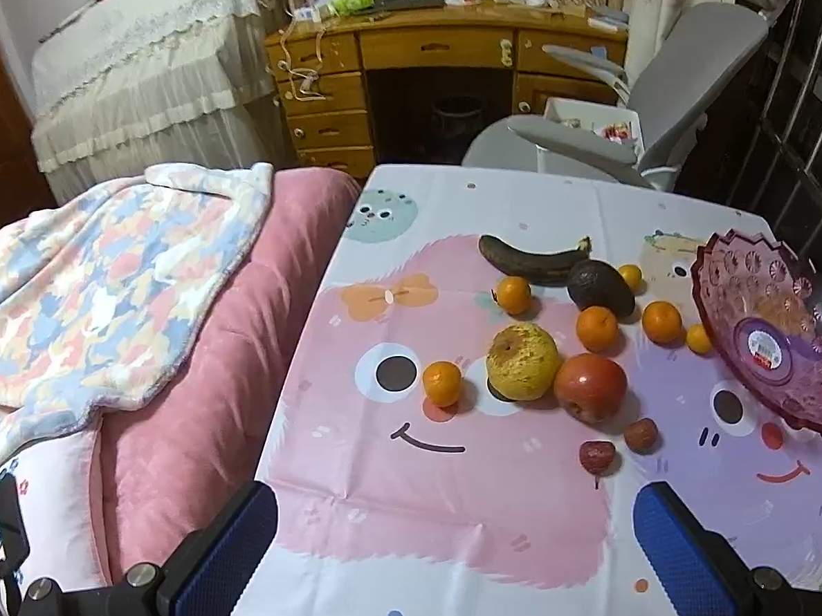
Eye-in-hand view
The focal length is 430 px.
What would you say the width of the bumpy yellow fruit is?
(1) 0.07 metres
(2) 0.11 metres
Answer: (1)
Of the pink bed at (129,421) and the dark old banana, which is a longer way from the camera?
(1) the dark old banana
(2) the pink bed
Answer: (2)
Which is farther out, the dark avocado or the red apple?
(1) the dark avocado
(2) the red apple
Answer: (1)
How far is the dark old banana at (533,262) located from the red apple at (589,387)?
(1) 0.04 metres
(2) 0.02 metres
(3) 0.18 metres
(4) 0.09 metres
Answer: (3)
